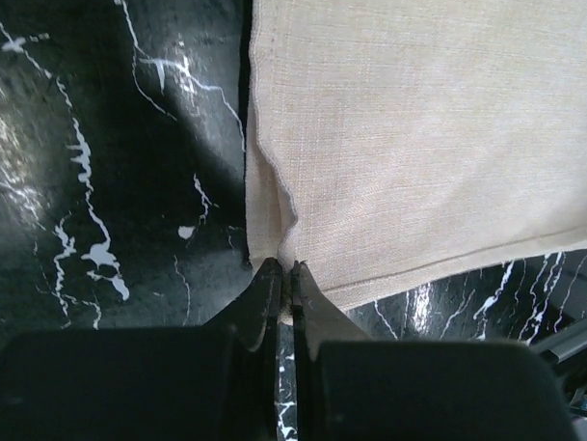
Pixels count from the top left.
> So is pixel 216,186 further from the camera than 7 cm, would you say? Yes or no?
Yes
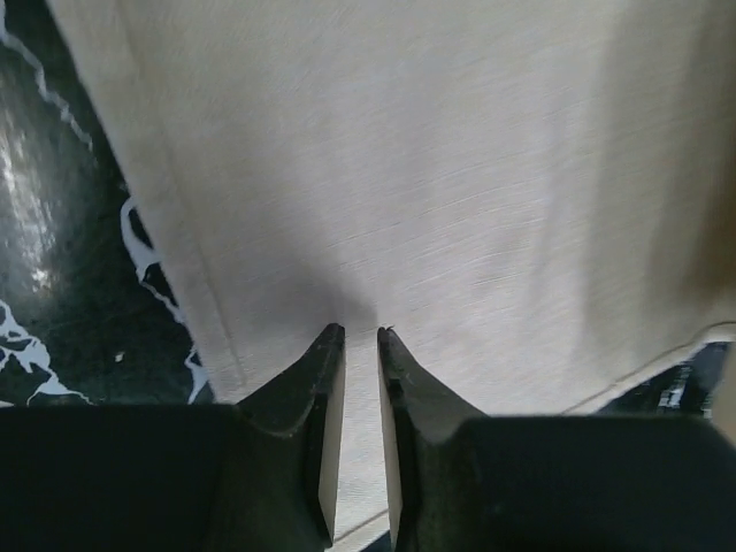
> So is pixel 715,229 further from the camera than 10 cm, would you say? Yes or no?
Yes
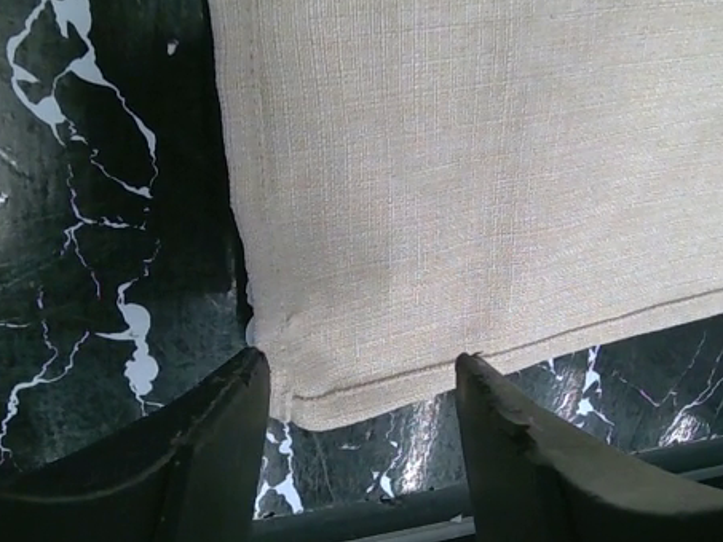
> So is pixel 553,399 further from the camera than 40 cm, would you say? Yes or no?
No
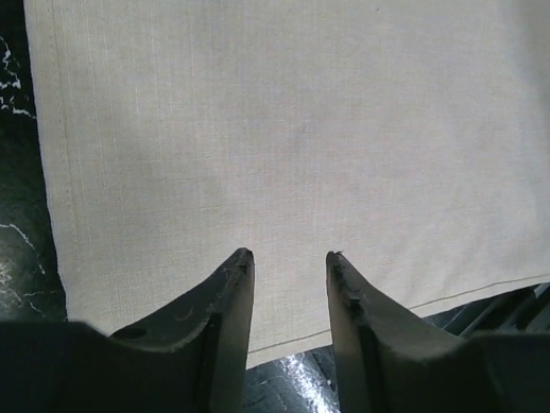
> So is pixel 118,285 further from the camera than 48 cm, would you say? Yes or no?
No
